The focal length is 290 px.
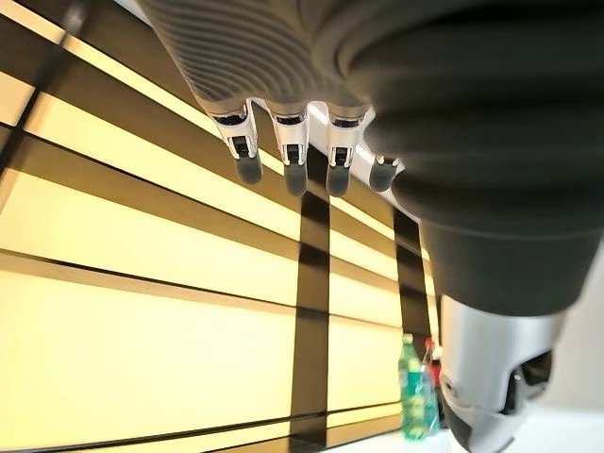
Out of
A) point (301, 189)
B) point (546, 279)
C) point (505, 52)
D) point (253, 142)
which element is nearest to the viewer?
point (505, 52)

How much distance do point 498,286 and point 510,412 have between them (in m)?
0.045

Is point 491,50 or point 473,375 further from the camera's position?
point 473,375

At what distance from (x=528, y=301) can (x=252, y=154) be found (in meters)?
0.130

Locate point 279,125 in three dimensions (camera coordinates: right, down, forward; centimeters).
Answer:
(-1.3, -5.5, 14.0)

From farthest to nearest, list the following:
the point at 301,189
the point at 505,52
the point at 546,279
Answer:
the point at 301,189 → the point at 546,279 → the point at 505,52

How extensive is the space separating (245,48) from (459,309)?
80 millimetres

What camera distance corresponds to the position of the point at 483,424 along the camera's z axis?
0.289 feet

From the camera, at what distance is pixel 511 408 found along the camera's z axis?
83mm

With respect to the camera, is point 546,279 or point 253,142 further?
point 253,142

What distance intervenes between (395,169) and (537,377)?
98 mm

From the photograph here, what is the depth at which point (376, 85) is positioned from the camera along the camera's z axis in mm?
55

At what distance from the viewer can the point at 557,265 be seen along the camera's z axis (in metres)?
0.060

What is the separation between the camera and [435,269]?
0.077 metres

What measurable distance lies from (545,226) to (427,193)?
21 mm

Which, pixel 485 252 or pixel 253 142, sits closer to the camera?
pixel 485 252

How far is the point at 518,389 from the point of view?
0.259ft

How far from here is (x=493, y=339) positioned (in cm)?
7.5

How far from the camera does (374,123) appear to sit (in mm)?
61

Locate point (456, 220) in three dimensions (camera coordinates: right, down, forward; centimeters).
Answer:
(3.0, -0.4, 6.0)

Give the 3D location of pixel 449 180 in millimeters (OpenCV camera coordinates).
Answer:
(28, -12, 57)

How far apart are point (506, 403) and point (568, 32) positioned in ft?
0.289

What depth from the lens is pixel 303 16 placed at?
0.066 m
